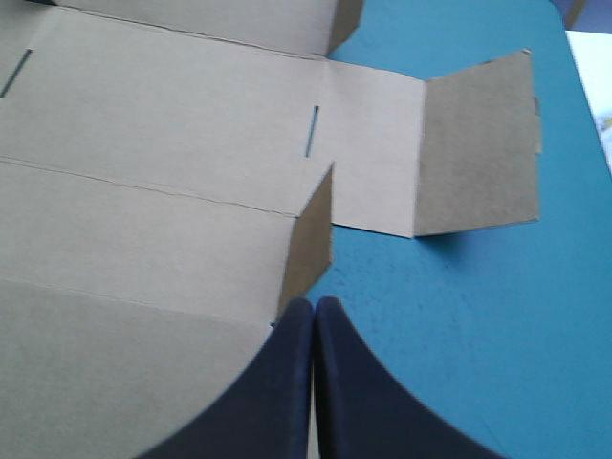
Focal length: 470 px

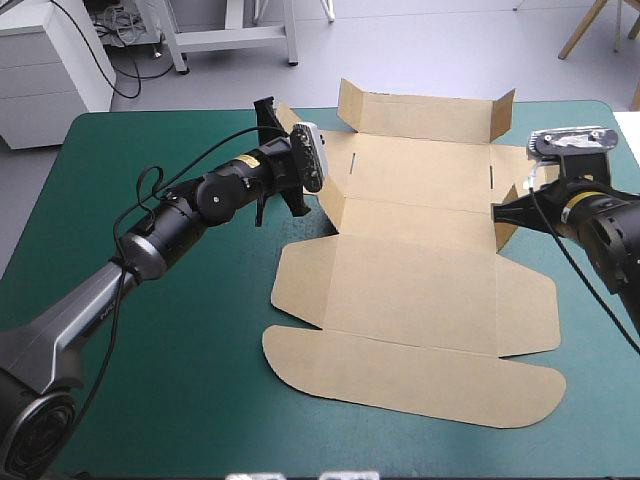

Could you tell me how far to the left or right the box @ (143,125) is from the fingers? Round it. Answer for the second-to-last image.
left: 0.15 metres
